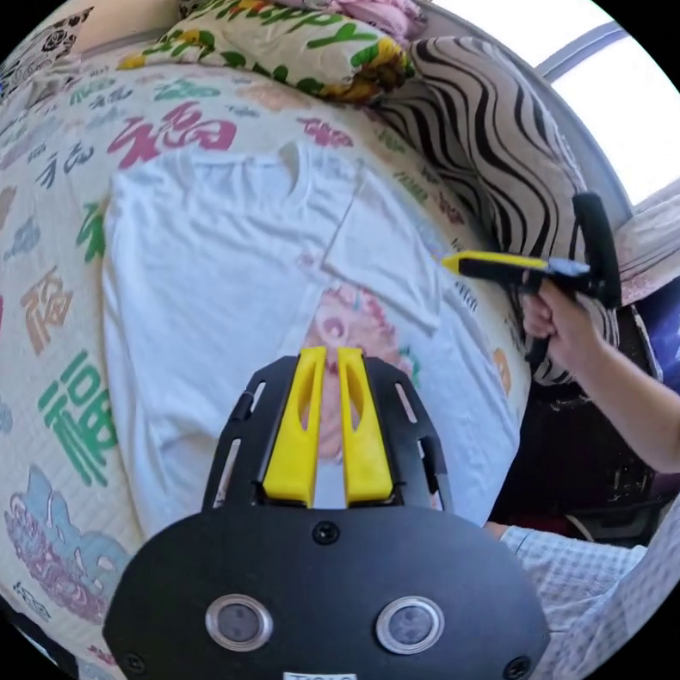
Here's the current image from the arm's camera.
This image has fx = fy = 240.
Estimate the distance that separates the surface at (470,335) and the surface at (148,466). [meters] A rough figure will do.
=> Roughly 0.48 meters in a straight line.
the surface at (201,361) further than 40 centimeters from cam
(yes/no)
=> No.
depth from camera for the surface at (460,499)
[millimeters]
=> About 287 millimeters from the camera.
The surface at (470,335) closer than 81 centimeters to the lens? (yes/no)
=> Yes.
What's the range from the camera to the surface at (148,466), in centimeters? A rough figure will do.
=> The camera is 15 centimeters from the surface at (148,466).
